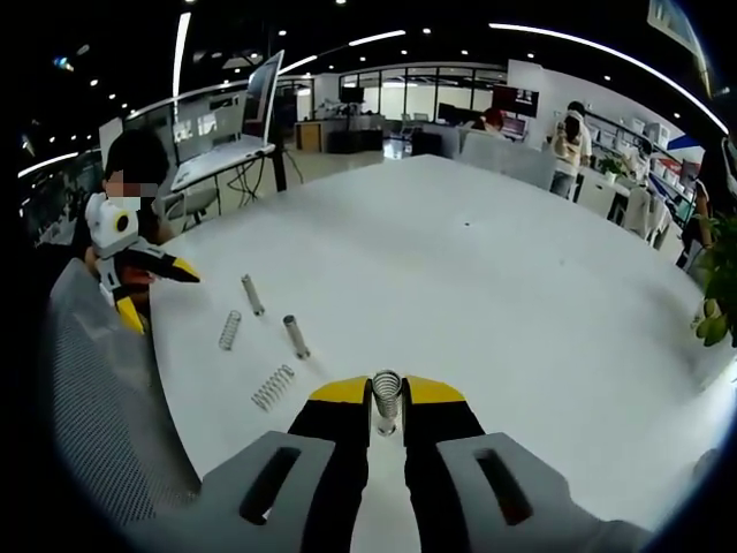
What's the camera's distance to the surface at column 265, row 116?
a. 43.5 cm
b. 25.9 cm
a

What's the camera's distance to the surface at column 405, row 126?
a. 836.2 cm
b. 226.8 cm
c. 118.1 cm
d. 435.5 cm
d

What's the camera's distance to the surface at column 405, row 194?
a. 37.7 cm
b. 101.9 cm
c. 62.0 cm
c

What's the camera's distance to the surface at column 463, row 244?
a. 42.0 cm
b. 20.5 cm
a

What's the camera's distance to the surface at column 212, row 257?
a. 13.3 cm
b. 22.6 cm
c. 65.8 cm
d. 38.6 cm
d

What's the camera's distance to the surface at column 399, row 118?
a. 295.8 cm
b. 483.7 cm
b

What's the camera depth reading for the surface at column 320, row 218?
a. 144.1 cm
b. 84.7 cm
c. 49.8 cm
c

